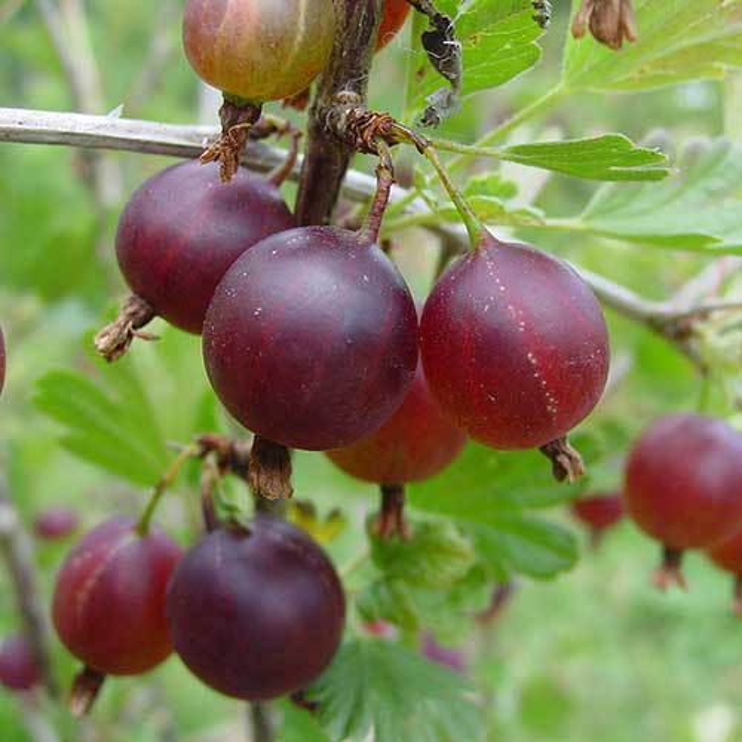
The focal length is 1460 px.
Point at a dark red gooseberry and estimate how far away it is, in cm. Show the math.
Location: (310, 337)
Edges: (296, 447), (328, 227)
Size in the image = sqrt((328 - 296)^2 + (447 - 227)^2) = 222 px
True size: about 1.7 cm
Depth = focal length * true size / size in the image = 1460 * 1.7 / 222 = 11.2 cm
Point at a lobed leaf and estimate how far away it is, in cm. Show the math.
Location: (592, 159)
Edges: (500, 152), (664, 163)
Size in the image = sqrt((664 - 500)^2 + (163 - 152)^2) = 164 px
True size: about 1.4 cm
Depth = focal length * true size / size in the image = 1460 * 1.4 / 164 = 12.5 cm
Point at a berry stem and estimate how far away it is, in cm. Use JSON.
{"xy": [379, 196], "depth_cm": 11.7}
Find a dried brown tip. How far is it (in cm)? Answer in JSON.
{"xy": [232, 135], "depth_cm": 11.9}
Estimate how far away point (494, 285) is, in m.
0.119
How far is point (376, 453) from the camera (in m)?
0.141
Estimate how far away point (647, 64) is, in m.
0.140
